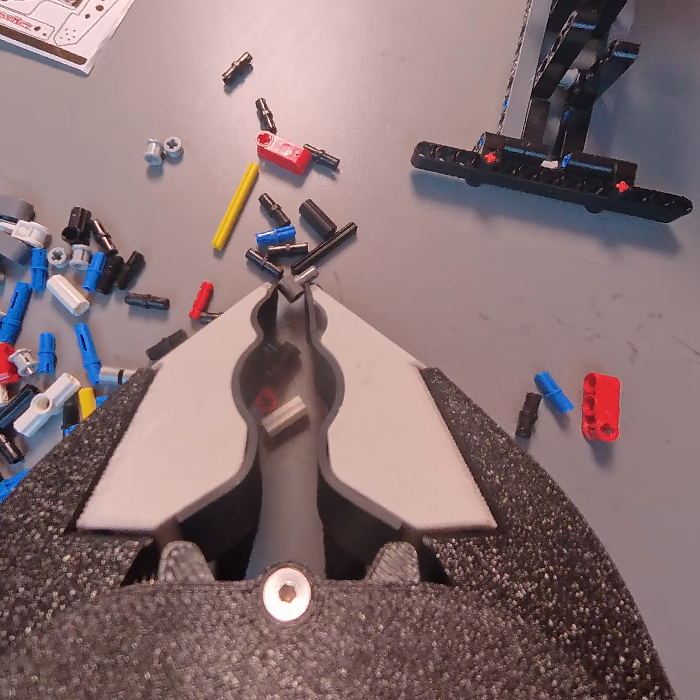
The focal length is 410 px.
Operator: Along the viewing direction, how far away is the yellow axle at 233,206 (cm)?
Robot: 15.8 cm.
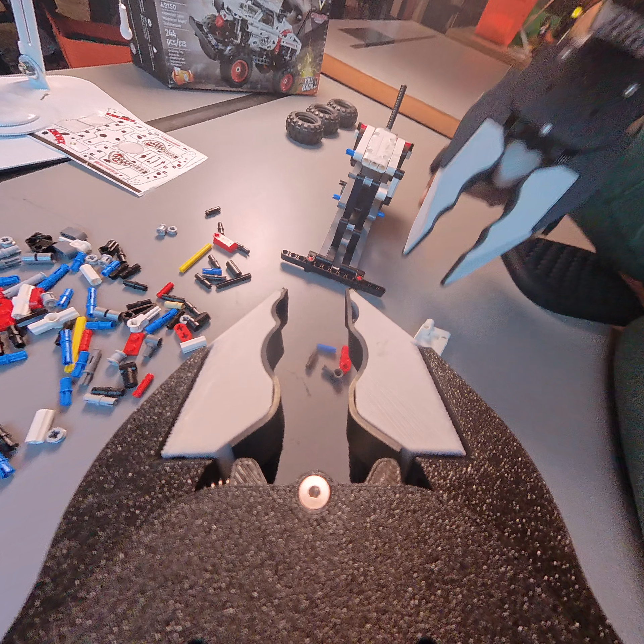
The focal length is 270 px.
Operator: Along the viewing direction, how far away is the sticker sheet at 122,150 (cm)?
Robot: 28.6 cm.
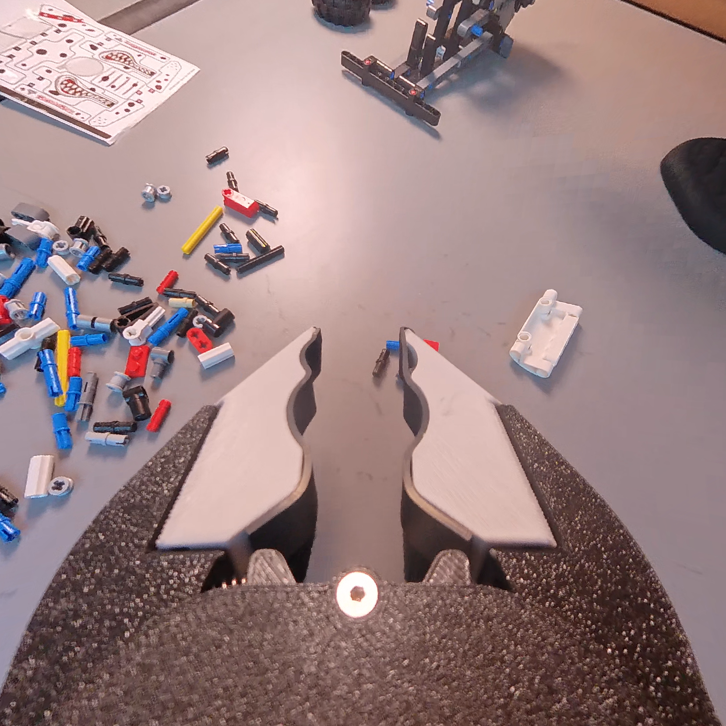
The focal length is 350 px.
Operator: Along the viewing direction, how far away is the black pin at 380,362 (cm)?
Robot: 18.9 cm.
